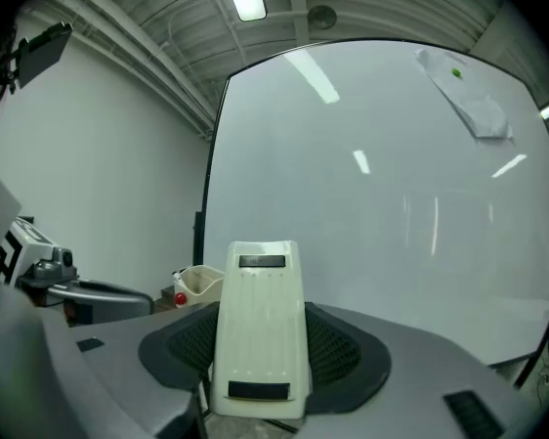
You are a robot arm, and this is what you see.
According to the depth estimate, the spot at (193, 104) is 1.46 m from the camera.
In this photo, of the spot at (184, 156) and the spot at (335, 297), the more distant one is the spot at (184, 156).
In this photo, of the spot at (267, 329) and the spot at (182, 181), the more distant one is the spot at (182, 181).
